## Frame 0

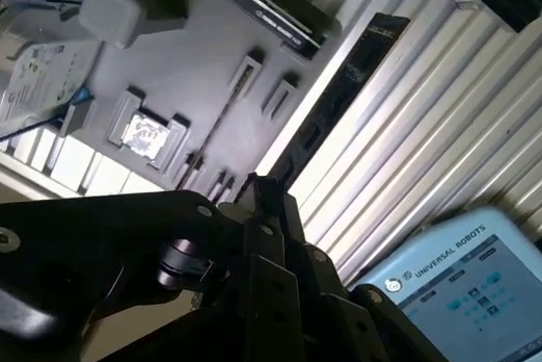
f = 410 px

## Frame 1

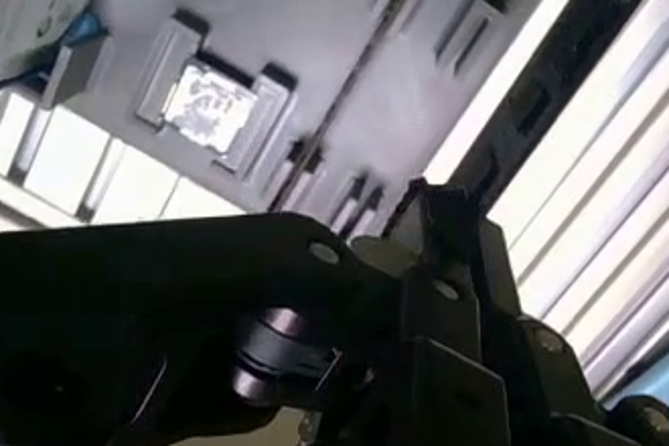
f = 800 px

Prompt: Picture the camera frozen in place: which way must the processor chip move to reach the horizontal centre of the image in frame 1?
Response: right

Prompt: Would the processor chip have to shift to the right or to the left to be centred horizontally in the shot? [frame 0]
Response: right

